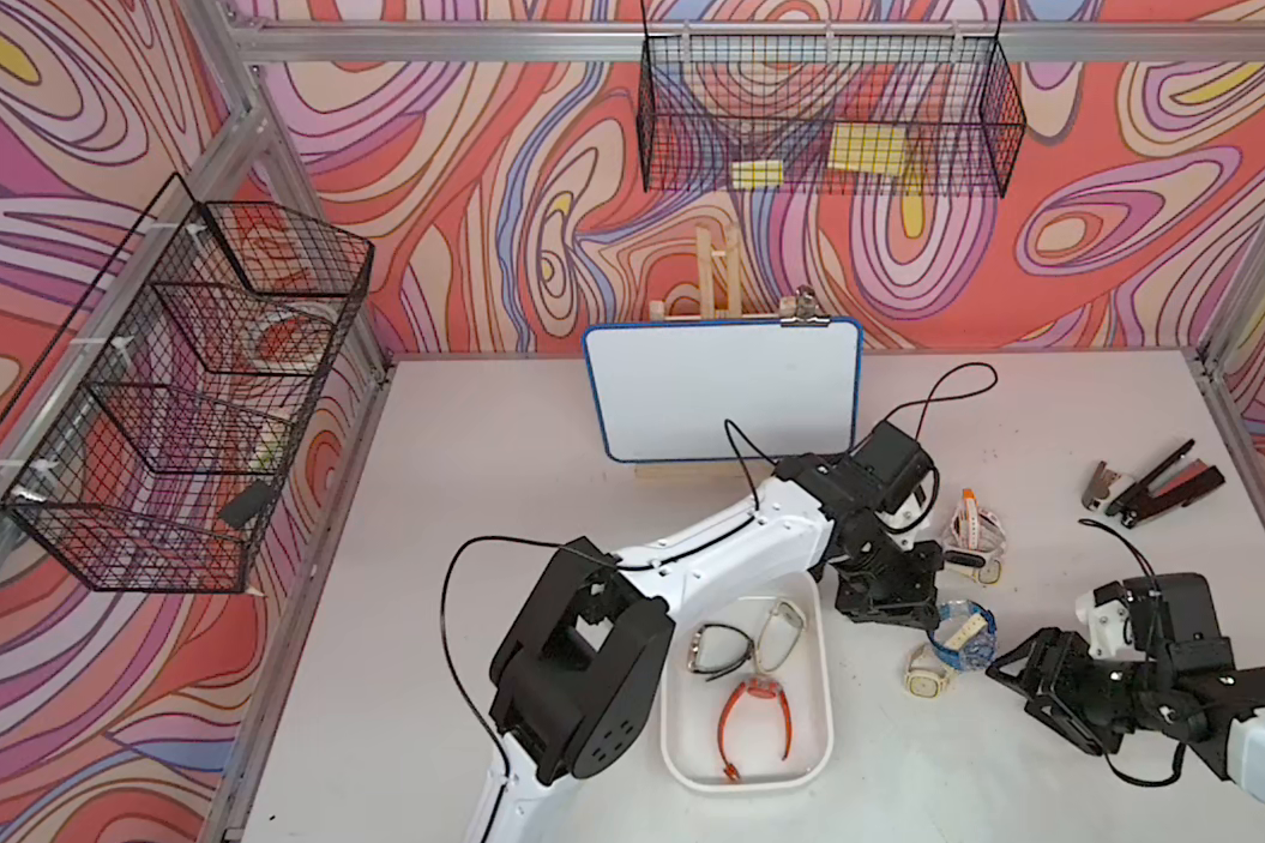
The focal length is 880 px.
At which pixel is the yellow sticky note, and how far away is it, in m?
(866, 148), 0.911 m
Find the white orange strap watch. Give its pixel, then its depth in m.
(971, 527), 0.987 m
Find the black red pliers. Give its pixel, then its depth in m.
(1179, 477), 1.075 m
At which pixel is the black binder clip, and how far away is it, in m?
(803, 317), 0.921 m
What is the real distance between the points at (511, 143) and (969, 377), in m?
0.598
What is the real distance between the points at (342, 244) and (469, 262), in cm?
28.0
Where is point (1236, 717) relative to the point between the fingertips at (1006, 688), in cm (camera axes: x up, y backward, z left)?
5.6, 26.6, -8.0
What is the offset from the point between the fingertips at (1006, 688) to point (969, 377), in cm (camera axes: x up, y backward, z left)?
30.4, 2.1, 4.2
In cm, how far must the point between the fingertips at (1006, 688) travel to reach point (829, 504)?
33.1
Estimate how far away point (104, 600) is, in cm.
77.3
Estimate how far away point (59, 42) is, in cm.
70.8
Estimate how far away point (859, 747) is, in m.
0.889
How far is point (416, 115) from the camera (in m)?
0.991
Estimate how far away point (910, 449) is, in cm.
74.6
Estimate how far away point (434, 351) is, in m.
1.265
